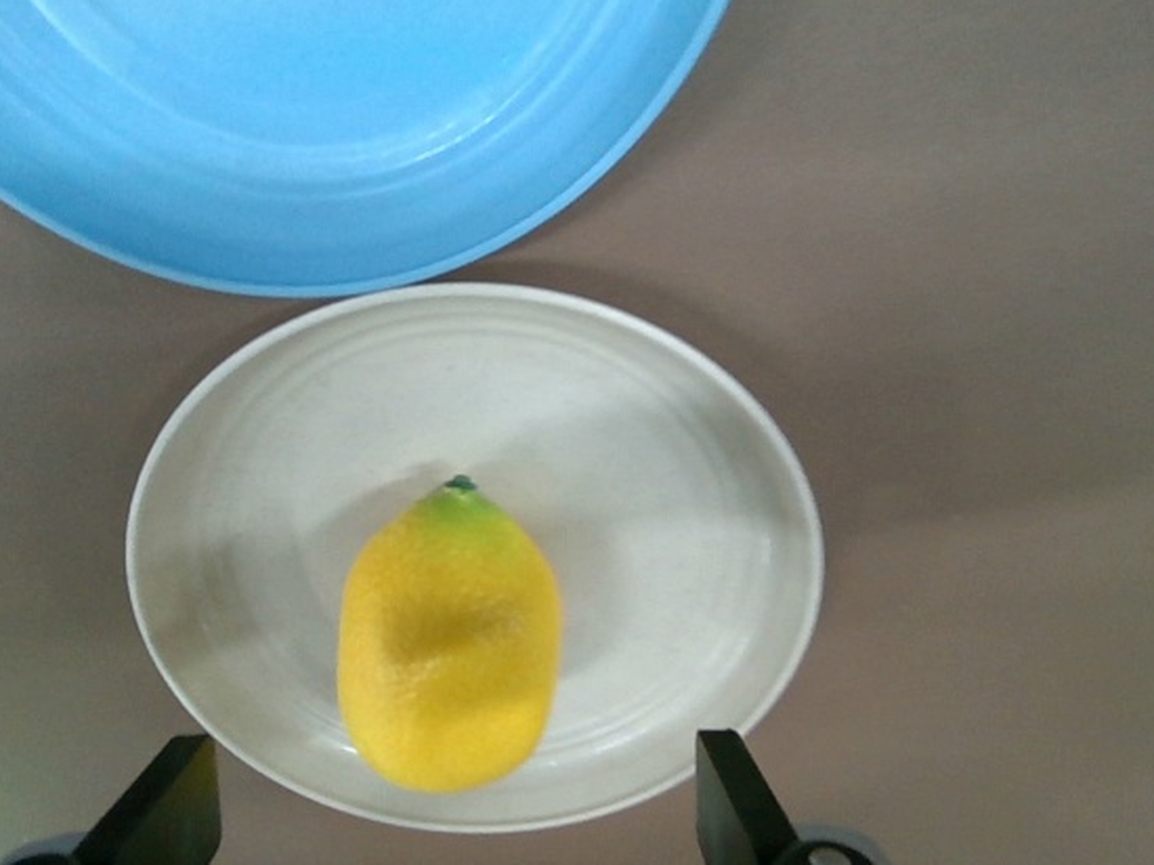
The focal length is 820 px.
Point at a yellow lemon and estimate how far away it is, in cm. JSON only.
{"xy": [450, 645], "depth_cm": 19.8}
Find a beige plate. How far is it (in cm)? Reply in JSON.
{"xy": [718, 467], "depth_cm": 22.0}
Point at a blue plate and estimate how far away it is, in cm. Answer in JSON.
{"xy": [298, 89], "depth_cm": 18.0}
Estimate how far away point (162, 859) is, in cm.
12.4
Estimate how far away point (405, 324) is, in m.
0.202
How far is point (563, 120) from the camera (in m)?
0.176
